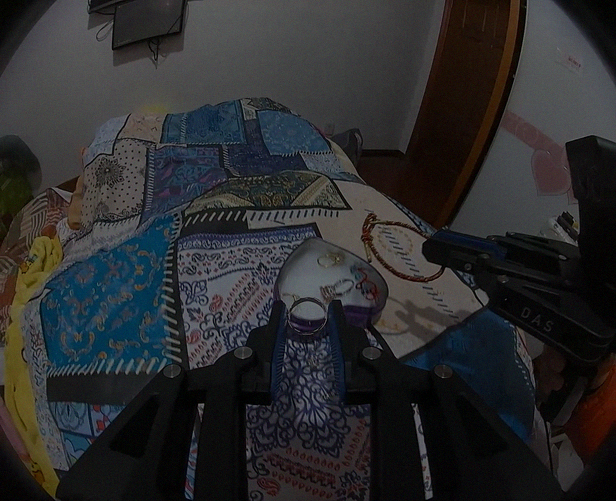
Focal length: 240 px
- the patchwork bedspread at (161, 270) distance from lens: 0.21 metres.
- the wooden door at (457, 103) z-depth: 1.31 metres.
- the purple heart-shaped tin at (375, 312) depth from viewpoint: 0.19 metres.
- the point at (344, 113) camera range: 1.59 metres.
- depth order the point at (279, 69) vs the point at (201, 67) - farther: The point at (279, 69).
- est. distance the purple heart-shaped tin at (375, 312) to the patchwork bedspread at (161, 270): 0.21 metres.
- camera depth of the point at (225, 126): 0.62 metres.
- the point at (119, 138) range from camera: 0.42 metres.
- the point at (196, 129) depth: 0.58 metres.
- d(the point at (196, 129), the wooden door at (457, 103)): 1.84 metres.
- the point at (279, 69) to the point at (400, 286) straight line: 1.48 metres.
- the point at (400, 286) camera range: 0.26 metres.
